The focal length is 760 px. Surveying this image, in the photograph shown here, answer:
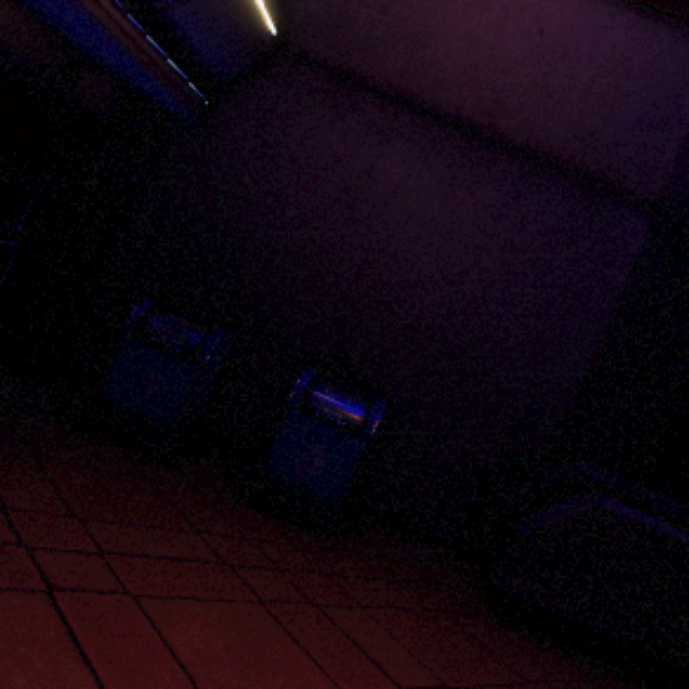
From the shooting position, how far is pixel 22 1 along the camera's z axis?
5.60 m

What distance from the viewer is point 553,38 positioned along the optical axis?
302 inches

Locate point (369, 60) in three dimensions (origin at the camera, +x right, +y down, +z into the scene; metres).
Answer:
(0.29, -3.03, 7.85)

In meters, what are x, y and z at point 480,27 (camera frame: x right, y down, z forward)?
(1.46, -3.37, 7.73)

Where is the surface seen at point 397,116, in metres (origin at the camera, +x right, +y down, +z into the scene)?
(0.59, -2.42, 7.83)

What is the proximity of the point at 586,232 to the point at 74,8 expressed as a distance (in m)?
5.16

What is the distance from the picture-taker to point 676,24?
754 centimetres

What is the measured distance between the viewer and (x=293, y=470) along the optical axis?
271 inches

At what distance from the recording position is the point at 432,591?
627 centimetres

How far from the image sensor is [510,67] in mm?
7711

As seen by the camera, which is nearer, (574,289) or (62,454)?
(62,454)

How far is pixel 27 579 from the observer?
390cm

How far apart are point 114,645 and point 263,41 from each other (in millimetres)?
5885

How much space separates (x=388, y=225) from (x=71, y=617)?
5.16 meters

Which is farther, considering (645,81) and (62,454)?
(645,81)

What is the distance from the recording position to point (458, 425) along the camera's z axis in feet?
25.7

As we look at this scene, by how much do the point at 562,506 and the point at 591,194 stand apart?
3328mm

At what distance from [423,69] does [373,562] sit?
16.3ft

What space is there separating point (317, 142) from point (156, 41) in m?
2.00

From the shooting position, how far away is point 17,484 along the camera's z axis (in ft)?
16.2
